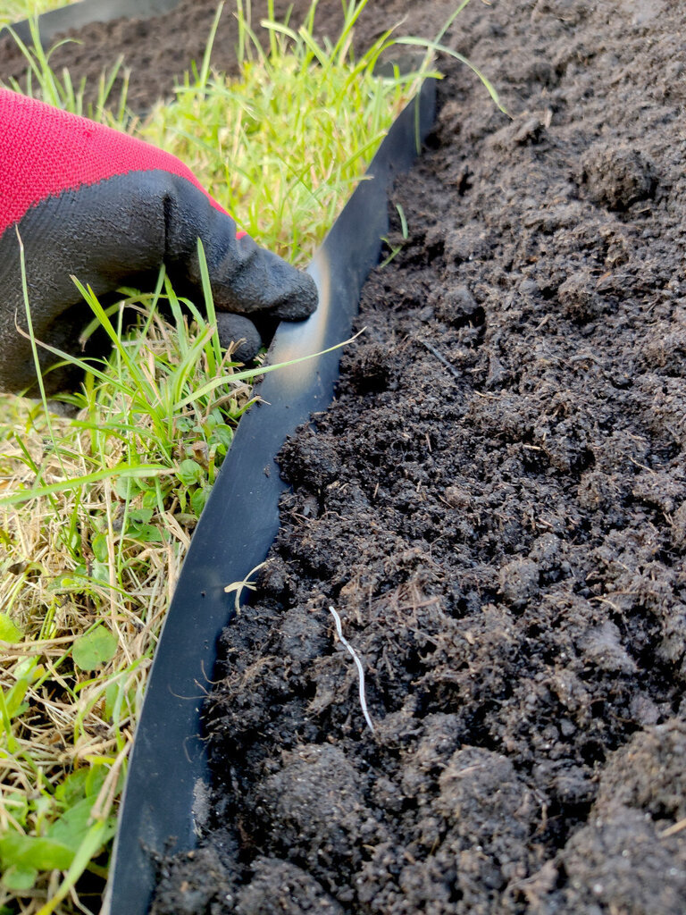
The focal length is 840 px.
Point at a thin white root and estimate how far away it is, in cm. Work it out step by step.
Pixel: (355, 664)
Edge pixels: (330, 605), (373, 731)
Apparent size = sqrt((373 - 330)**2 + (731 - 605)**2) = 133 px
Real size ~ 5.5 cm
Distance from the camera = focal length * real size / apparent size = 840 * 5.5 / 133 = 34.7 cm
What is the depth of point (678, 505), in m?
0.37
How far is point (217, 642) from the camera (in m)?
0.38
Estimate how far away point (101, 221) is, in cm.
44.0
